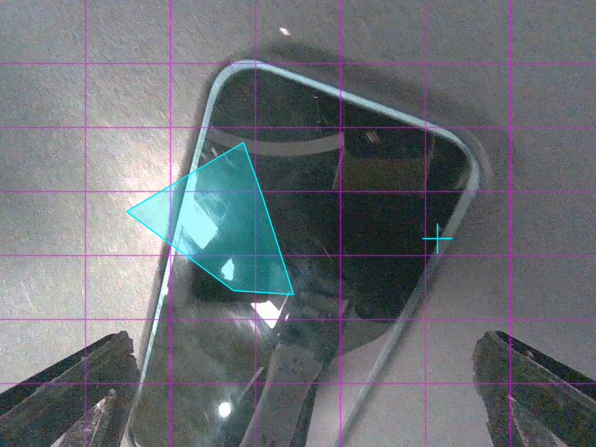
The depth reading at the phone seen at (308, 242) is 11.2 cm.
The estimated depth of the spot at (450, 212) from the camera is 10.2 cm.
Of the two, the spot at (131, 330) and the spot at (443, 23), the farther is the spot at (131, 330).
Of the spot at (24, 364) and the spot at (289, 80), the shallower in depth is the spot at (289, 80).
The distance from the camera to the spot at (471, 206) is 10.1 cm.
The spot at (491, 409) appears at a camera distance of 8.6 cm.
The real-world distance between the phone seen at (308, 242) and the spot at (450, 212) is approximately 4.2 cm.
